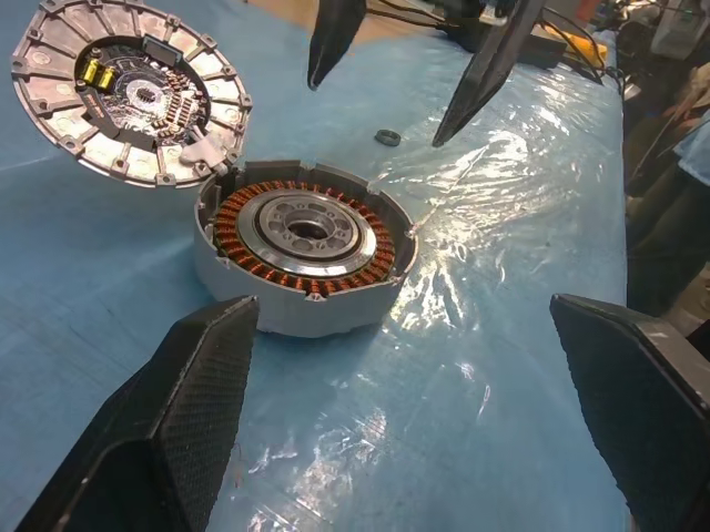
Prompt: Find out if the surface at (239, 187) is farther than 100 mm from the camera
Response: Yes

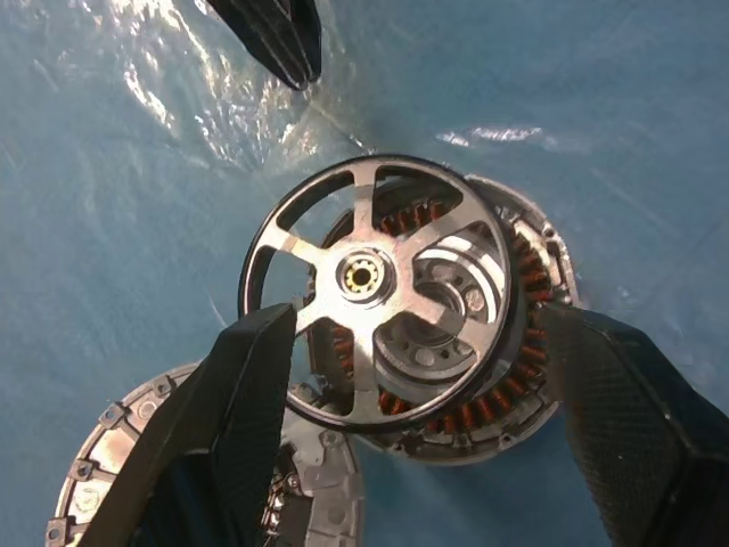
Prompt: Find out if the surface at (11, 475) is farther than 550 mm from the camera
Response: No

